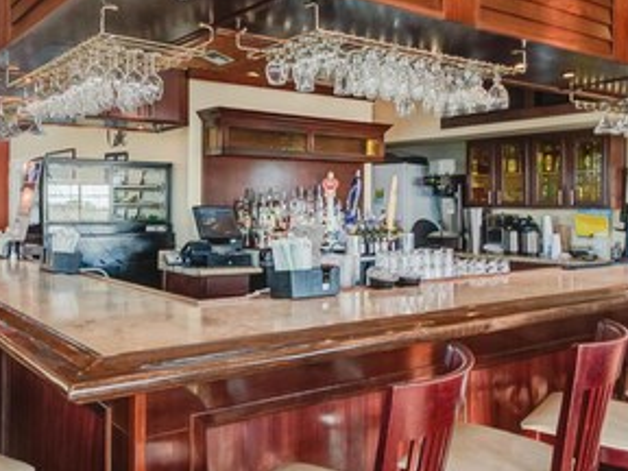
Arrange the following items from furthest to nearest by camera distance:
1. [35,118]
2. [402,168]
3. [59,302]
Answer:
[402,168], [35,118], [59,302]

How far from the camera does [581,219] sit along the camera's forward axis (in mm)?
6503

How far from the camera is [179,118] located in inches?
241

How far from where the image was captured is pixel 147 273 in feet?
20.6

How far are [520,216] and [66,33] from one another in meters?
5.42

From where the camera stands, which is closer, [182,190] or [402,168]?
[182,190]

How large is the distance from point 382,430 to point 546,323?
5.31ft

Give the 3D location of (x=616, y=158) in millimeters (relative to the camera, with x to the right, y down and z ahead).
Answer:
(2559, -682, 6311)

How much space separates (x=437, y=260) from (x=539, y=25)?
1.09 metres

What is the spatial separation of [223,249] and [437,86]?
1957 mm

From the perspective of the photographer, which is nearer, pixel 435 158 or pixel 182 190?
pixel 182 190

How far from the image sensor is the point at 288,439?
6.76 ft

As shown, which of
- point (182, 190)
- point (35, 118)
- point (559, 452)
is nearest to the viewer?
point (559, 452)

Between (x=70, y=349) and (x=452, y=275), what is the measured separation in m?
2.01

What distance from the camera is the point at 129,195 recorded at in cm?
632

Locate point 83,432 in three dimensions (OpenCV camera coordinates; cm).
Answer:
(-69, 59, 199)

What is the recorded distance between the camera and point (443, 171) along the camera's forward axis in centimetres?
791

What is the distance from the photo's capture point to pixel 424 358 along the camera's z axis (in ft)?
7.57

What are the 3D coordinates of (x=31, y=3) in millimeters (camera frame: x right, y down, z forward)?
(-1087, -896, 2480)

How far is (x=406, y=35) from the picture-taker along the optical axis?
2776mm

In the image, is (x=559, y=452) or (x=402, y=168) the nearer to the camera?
(x=559, y=452)

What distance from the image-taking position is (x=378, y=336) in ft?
6.28

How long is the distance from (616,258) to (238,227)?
2.75m
